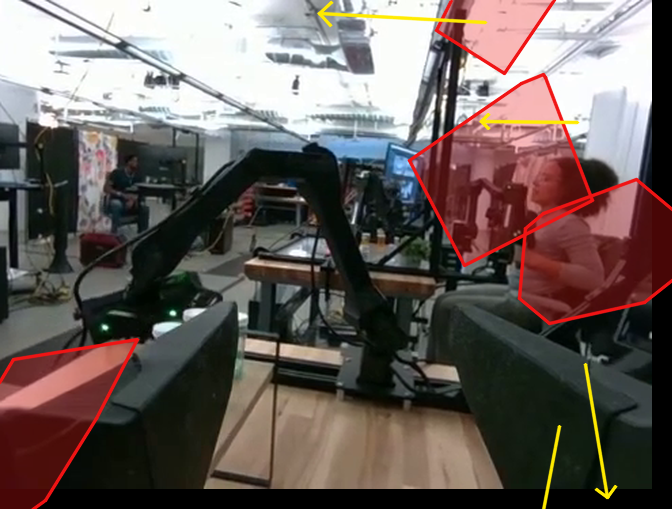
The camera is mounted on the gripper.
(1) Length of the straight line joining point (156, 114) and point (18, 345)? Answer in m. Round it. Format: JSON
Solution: {"estimate_m": 3.3}
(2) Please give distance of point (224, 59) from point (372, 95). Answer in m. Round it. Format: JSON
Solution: {"estimate_m": 1.7}
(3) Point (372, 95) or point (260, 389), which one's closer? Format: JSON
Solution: {"estimate": "point (260, 389)"}
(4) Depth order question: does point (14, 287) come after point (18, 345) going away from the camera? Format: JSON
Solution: {"estimate": true}
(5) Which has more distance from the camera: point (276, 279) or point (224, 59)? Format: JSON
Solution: {"estimate": "point (224, 59)"}
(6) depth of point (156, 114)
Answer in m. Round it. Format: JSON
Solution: {"estimate_m": 5.1}
